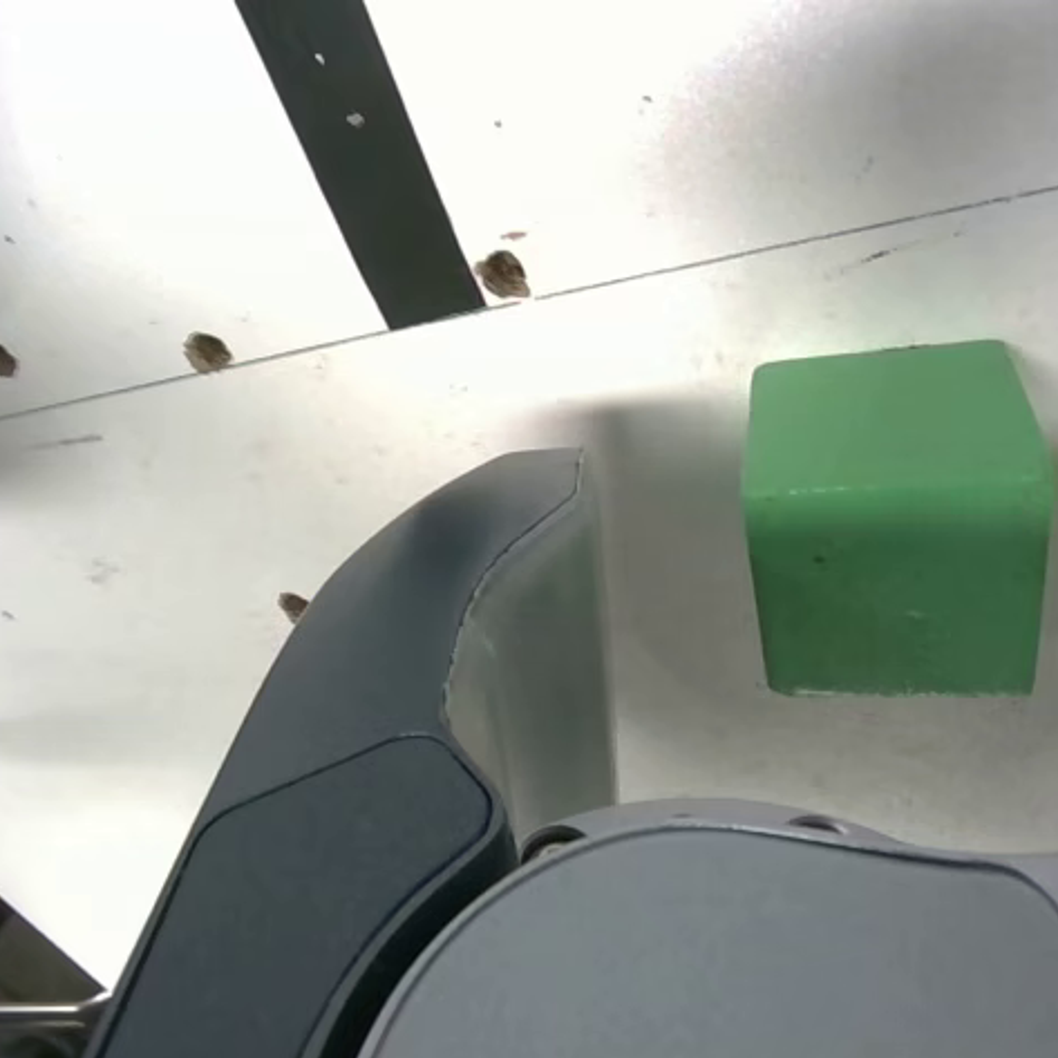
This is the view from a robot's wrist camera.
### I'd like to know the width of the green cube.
3.7 centimetres

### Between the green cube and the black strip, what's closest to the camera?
The green cube

